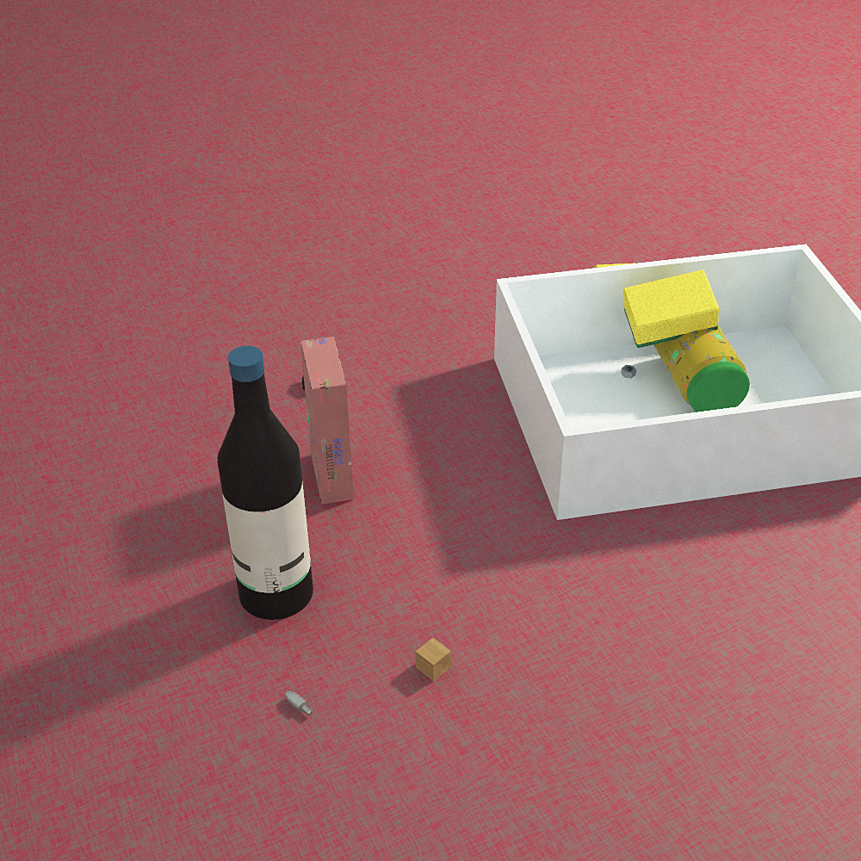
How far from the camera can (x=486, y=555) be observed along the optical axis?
1.287 meters

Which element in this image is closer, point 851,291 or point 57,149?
point 851,291

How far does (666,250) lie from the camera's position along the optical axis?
5.739 feet

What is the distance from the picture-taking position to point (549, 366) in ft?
5.035

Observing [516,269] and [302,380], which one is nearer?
[302,380]

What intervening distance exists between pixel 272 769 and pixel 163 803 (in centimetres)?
9.8

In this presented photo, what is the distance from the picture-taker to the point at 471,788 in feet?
3.513

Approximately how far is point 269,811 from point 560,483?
1.498 ft

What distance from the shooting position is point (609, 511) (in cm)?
133.5

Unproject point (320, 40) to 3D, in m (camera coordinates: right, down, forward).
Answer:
(-0.211, -0.751, 2.339)

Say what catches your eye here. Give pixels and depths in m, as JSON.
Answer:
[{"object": "bottle", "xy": [263, 498], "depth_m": 1.115}, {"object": "cube", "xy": [433, 659], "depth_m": 1.151}]

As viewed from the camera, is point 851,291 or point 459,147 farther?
point 459,147

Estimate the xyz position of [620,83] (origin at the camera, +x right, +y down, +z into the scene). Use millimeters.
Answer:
(340, -620, 2178)

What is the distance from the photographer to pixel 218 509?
134.4 cm

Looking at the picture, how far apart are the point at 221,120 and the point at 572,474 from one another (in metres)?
1.103

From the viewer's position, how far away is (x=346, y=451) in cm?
130.7

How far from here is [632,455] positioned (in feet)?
4.220

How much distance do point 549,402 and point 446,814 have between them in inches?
17.70
